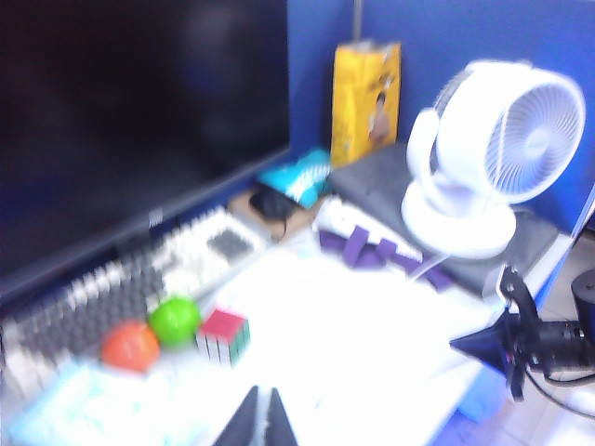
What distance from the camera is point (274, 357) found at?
25.33 inches

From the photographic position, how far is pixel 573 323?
498mm

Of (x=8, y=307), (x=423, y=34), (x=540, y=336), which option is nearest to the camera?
(x=540, y=336)

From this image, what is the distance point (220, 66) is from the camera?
0.620 metres

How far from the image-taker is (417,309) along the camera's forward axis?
72.1cm

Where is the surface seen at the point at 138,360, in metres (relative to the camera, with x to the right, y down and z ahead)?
(-0.229, 0.188, 0.581)

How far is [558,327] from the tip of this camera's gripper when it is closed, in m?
0.518

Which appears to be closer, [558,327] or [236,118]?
[558,327]

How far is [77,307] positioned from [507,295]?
0.615 m

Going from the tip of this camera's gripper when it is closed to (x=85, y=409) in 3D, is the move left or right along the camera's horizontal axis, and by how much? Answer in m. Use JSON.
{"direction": "left", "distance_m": 0.265}

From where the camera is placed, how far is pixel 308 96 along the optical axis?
0.967 m

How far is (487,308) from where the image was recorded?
0.723 m

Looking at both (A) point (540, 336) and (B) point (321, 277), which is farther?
(B) point (321, 277)

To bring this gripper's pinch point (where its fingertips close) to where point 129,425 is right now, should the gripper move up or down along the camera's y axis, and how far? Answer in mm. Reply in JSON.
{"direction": "down", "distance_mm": 207}

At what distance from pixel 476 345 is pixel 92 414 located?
0.493 m

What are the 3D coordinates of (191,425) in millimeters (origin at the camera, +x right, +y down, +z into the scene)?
(-143, 254, 535)

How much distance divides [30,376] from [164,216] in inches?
11.03

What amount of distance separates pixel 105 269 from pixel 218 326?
0.247 meters

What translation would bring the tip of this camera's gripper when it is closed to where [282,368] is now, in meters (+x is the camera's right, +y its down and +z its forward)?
(-0.025, 0.177, 0.533)

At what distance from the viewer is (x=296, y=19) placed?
0.835m

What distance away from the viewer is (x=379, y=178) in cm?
87.8

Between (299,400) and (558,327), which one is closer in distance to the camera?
(558,327)

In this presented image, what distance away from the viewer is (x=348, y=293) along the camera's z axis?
2.420 ft

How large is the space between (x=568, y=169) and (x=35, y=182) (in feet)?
2.928

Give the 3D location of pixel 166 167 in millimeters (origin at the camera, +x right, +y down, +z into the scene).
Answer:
(-203, -83, 620)

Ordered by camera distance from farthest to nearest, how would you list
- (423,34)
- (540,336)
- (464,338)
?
(423,34) > (464,338) > (540,336)

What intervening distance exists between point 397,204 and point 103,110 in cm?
53.2
